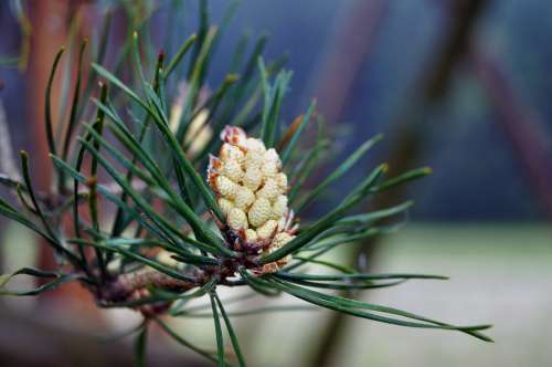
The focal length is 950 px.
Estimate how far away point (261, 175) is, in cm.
18.4
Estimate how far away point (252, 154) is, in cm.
18.5
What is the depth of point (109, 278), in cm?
20.7
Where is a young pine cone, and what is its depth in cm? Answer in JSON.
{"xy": [252, 194], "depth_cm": 18.4}
